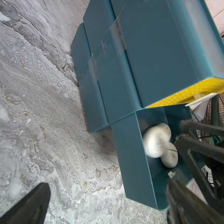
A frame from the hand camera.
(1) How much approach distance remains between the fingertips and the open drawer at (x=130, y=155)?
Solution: 0.075 m
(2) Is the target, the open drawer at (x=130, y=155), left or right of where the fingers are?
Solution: Right
